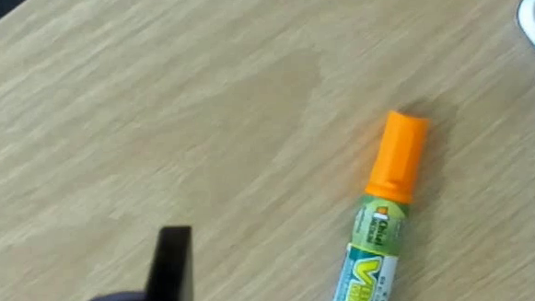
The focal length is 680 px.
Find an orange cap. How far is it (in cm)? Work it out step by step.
Location: (399, 154)
Edges: (387, 198), (409, 116)
Apparent size = √((409 - 387)² + (198 - 116)²) = 85 px
Physical size ≈ 3.5 cm
Depth = focal length × physical size / apparent size = 680 × 3.5 / 85 = 28.0 cm
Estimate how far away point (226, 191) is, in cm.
28.4
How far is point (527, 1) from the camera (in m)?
0.280
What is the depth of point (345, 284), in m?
0.281
